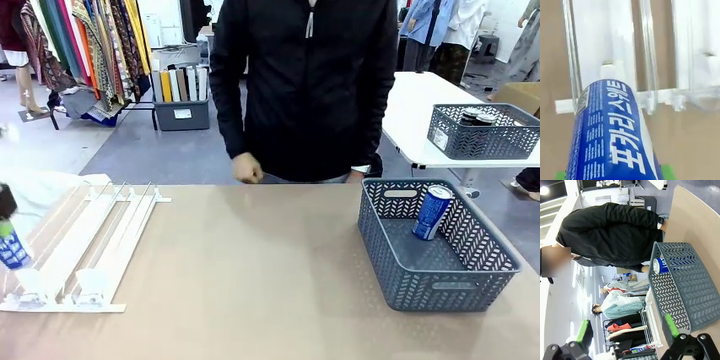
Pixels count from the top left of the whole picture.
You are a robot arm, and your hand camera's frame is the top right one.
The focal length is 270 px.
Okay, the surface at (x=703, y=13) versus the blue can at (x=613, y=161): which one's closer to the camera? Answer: the blue can at (x=613, y=161)
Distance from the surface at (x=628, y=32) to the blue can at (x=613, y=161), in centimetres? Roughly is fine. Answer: ~21 cm
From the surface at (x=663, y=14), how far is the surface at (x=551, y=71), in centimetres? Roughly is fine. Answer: ~15 cm
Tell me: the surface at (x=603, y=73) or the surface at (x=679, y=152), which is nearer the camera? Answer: the surface at (x=603, y=73)
